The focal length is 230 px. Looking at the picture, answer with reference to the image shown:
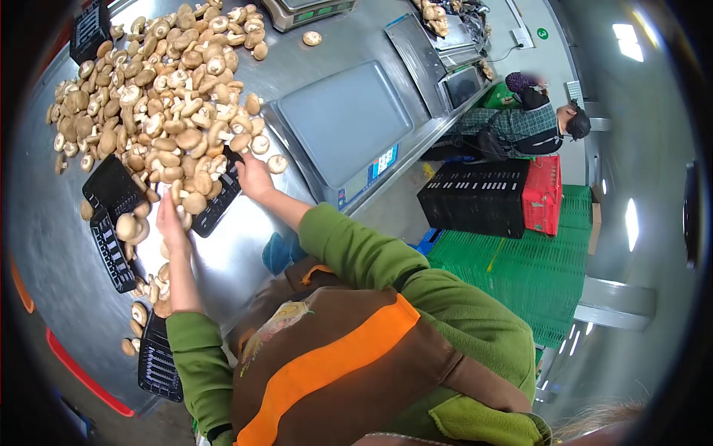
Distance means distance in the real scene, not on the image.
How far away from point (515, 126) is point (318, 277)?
1228 mm

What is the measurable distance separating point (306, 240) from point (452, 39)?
0.960m

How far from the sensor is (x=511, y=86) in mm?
863

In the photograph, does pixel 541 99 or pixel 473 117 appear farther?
pixel 473 117

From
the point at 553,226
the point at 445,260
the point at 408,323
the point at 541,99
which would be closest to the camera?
the point at 408,323

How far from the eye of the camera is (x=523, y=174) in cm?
135.3

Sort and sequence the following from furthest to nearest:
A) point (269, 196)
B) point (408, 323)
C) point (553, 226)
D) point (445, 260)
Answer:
1. point (445, 260)
2. point (553, 226)
3. point (269, 196)
4. point (408, 323)

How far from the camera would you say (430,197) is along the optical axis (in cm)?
182.9

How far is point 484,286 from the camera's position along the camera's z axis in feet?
4.740

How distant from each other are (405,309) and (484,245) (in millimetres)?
1715

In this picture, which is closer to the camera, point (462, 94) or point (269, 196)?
point (269, 196)

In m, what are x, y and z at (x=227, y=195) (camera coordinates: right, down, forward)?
(-0.283, -0.045, 0.451)

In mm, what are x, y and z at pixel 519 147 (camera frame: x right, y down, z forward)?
(945, -395, 1011)

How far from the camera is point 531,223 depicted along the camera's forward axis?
1354 millimetres

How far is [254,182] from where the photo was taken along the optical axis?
0.420 meters

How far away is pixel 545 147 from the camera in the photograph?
0.902 metres

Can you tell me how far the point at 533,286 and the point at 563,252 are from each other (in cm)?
37.7

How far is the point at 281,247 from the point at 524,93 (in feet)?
4.536

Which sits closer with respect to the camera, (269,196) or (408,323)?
(408,323)

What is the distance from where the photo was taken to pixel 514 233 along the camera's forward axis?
1442mm

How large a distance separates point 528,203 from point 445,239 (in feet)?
2.671

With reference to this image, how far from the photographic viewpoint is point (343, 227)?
1.217 ft

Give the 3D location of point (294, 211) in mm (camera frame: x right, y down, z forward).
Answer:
(-110, -9, 406)
